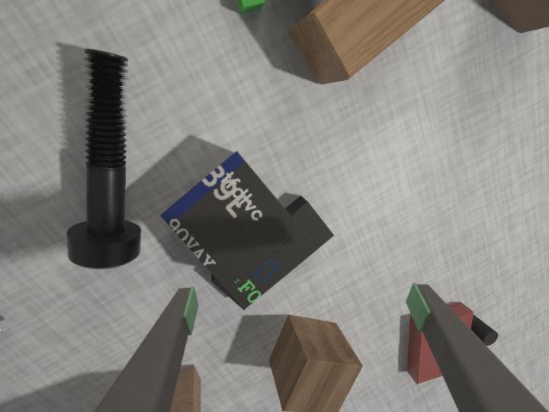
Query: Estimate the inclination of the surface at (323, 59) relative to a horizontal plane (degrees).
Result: Approx. 90°.
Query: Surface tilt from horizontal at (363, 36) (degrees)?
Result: Approx. 0°.
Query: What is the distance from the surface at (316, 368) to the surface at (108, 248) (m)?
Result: Approx. 0.159 m.
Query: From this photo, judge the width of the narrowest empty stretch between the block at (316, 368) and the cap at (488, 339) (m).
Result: Approx. 0.145 m.
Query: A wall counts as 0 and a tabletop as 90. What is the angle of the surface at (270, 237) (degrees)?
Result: Approx. 73°.
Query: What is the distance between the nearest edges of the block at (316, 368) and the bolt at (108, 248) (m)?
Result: Approx. 0.130 m.
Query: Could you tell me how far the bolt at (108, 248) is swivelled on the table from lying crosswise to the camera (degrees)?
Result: Approx. 80°.
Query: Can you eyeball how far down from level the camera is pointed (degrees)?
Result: Approx. 67°.
